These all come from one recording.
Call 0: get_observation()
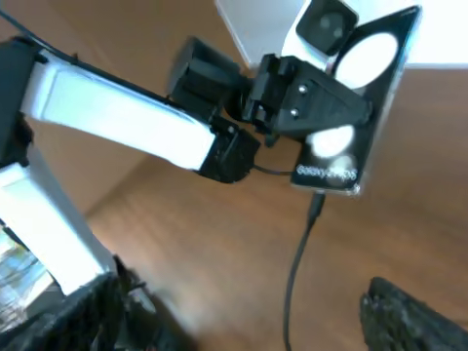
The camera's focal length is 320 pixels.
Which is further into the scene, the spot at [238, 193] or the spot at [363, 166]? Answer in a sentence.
That's the spot at [238, 193].
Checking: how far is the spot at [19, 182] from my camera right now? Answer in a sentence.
It's about 31.6 centimeters away.
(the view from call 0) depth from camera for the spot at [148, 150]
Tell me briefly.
Around 33.8 centimeters.
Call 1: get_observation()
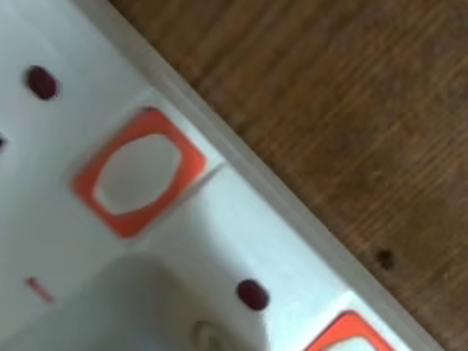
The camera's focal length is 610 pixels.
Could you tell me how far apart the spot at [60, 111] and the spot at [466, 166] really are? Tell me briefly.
Looks like 8.3 centimeters.
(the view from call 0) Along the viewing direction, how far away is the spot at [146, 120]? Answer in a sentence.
It's roughly 32.2 centimeters from the lens.
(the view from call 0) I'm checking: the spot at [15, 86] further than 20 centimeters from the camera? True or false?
True
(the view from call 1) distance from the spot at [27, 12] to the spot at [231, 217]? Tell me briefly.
Estimated: 5.2 centimeters.
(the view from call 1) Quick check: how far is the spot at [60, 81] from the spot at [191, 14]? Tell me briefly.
About 3.4 centimeters, straight-line.
